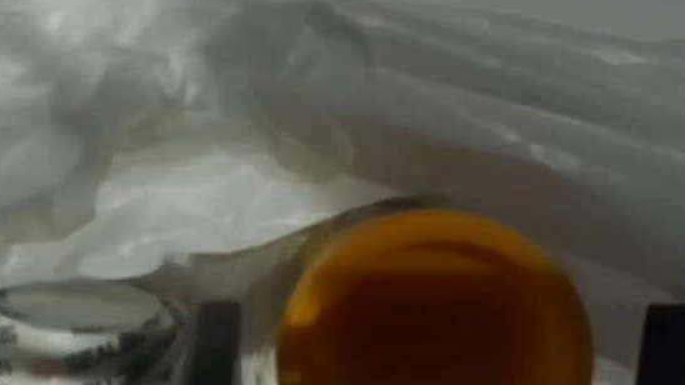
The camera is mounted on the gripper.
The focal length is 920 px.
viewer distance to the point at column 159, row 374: 16.6 cm.
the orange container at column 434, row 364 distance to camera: 14.8 cm.
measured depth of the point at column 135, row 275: 17.4 cm.
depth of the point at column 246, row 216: 17.1 cm.
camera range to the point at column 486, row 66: 13.6 cm.
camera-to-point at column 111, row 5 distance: 12.4 cm.
